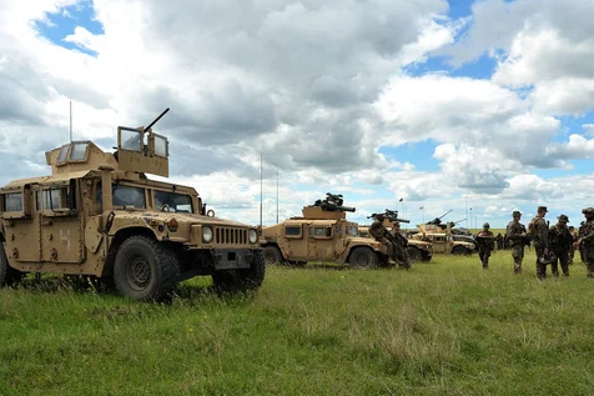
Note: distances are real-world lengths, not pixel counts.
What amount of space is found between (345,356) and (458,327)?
6.15 ft

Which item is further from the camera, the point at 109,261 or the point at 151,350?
the point at 109,261

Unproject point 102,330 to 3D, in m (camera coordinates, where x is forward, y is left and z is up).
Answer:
(5.40, 2.13, -1.46)

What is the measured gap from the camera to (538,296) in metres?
8.10

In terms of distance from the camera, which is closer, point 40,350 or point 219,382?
point 219,382

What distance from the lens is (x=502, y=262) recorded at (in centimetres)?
1803

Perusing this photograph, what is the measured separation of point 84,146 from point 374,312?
577 cm

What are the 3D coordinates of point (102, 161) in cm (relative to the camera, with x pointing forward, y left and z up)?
(858, 336, 62)

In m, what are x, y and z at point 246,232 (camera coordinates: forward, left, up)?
(8.11, 0.82, -0.57)

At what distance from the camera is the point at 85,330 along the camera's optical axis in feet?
17.8

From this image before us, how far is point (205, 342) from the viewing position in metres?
4.97

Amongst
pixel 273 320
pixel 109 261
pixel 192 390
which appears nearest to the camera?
pixel 192 390

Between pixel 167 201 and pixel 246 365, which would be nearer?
pixel 246 365

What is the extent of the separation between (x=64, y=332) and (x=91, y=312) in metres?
0.91

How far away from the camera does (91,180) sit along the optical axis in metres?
7.85

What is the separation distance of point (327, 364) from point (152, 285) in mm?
3245

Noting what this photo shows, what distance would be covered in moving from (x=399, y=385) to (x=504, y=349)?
5.46 ft

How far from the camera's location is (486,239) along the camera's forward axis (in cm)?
1491

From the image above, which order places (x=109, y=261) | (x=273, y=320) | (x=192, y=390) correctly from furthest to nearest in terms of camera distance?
(x=109, y=261)
(x=273, y=320)
(x=192, y=390)

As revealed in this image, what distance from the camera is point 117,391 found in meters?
3.64

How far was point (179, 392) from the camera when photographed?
3.62 metres

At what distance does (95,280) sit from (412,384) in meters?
6.37

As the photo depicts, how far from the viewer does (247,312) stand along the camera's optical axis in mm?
6576
